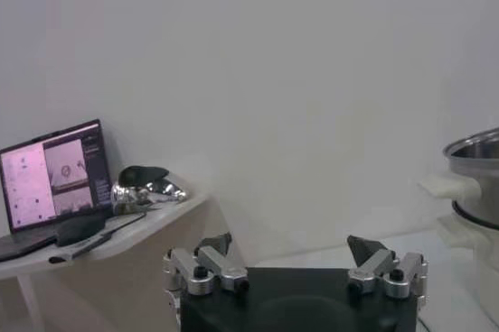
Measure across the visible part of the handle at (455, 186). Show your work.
True size ≈ 6.4 cm
Opposite edges: (420, 186), (479, 186)
Size in the image = 479 - 420 = 59 px
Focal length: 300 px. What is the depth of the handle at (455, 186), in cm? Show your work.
Depth = focal length × true size / size in the image = 300 × 6.4 / 59 = 32.5 cm
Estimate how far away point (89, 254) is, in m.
0.435
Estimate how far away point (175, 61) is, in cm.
74.5
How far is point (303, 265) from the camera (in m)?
0.671
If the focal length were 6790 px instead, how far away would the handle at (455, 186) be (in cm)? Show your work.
Depth = focal length × true size / size in the image = 6790 × 6.4 / 59 = 736.5 cm
